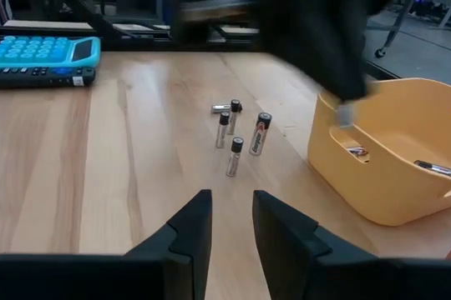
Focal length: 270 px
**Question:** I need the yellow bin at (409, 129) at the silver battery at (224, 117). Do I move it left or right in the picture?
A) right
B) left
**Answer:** B

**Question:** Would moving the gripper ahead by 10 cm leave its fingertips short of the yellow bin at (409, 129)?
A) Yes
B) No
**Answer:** A

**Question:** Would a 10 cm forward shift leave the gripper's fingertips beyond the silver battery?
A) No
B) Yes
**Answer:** A

